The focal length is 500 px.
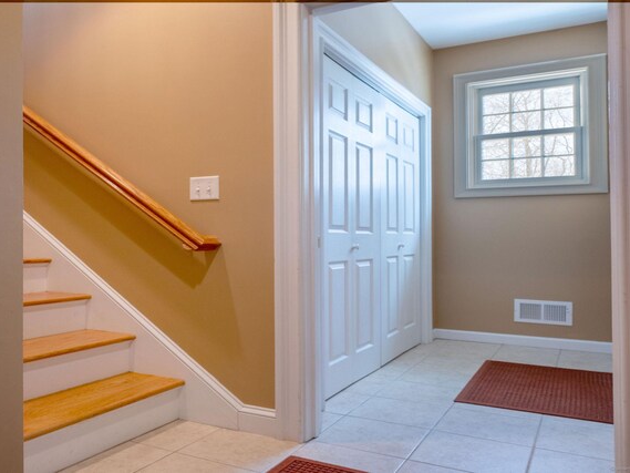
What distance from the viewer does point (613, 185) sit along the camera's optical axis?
146 centimetres

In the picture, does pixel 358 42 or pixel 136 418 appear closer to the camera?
pixel 136 418

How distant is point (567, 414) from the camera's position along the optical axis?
2.41 meters

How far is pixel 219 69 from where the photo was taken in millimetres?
2249

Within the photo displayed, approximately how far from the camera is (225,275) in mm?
2226

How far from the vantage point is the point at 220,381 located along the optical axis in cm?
224

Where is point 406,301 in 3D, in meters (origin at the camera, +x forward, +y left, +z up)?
(3.79, -0.70, -0.50)

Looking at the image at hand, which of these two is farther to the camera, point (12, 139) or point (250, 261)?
point (250, 261)

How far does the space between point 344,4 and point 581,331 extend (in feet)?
10.1

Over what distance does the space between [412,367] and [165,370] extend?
167cm

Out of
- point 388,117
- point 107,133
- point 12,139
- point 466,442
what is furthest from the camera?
point 388,117

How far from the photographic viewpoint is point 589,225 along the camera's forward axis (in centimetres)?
374

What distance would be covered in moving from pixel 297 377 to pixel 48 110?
1.98 m

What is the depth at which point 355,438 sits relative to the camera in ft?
6.97

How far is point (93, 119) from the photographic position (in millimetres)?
2571

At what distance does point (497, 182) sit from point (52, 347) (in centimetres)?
336

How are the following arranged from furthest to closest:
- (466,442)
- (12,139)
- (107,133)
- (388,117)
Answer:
1. (388,117)
2. (107,133)
3. (466,442)
4. (12,139)

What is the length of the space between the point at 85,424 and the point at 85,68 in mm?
1771

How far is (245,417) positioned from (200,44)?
66.3 inches

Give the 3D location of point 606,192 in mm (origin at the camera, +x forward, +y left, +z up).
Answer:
(3667, -2133, 324)

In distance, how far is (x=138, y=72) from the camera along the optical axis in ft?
8.05

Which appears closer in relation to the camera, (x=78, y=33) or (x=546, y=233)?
(x=78, y=33)

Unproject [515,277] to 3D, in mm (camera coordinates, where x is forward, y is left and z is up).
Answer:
(3986, -1596, -326)
